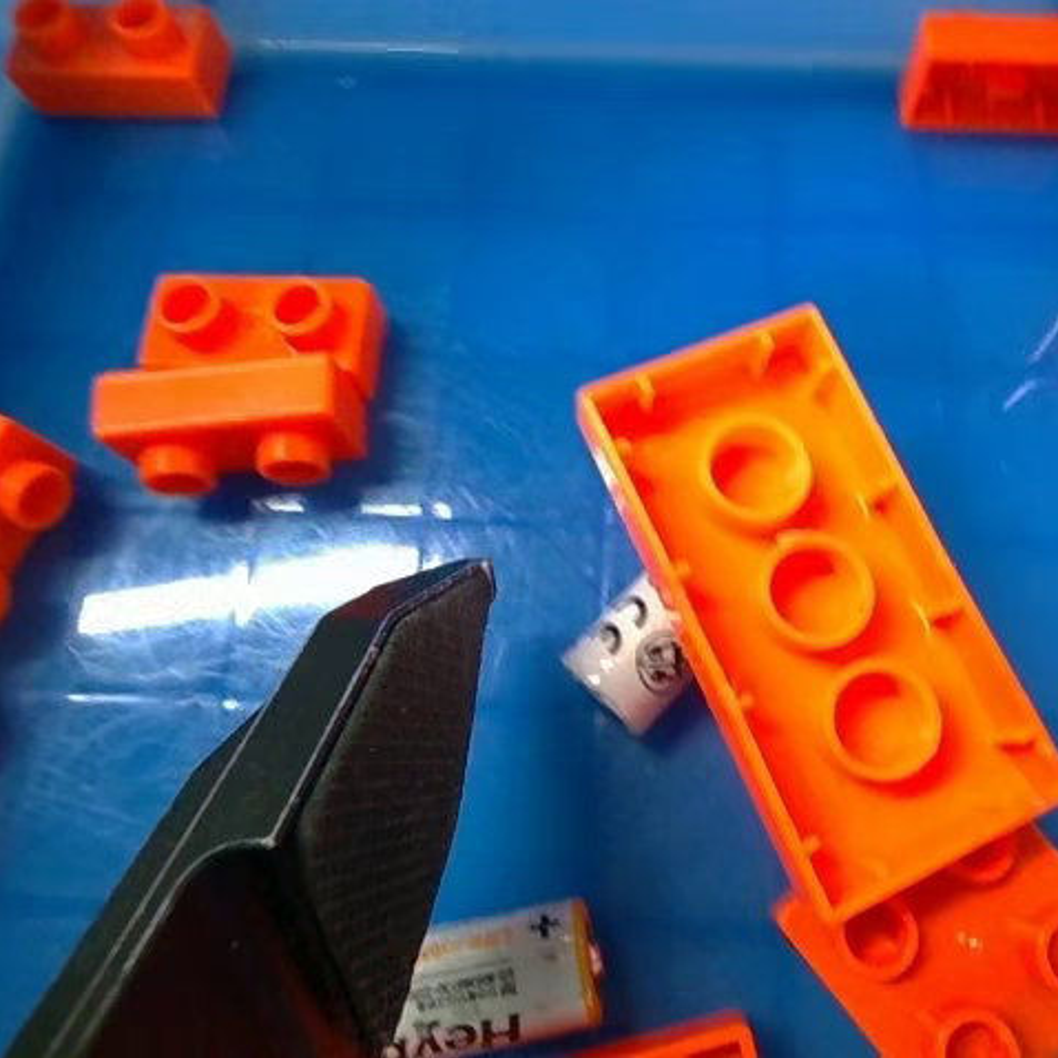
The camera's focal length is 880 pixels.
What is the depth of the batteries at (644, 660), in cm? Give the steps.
Real size ≈ 1.5 cm
Edges: (599, 615), (681, 696)
Apparent size = sqrt((681 - 599)^2 + (696 - 615)^2) = 115 px
Distance from the camera = focal length * real size / apparent size = 880 * 1.5 / 115 = 11.5 cm
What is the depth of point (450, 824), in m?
0.086
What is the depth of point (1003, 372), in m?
0.144
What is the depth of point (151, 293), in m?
0.146
